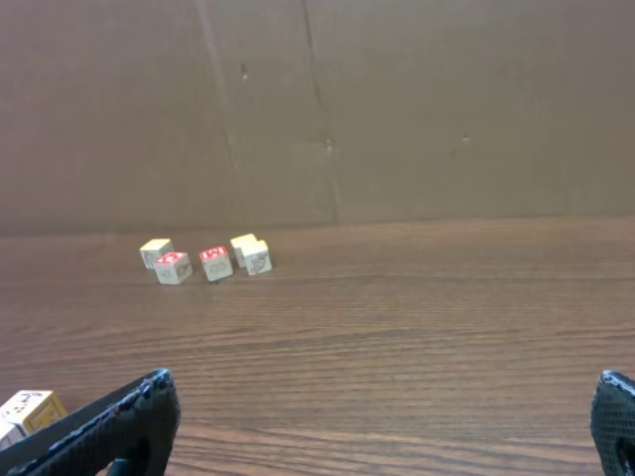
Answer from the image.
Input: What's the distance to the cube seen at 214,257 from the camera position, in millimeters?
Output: 523 millimeters
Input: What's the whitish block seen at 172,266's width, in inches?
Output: 1.7 inches
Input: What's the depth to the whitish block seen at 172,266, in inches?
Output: 20.7 inches
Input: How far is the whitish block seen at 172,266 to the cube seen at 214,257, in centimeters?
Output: 5.5 centimeters
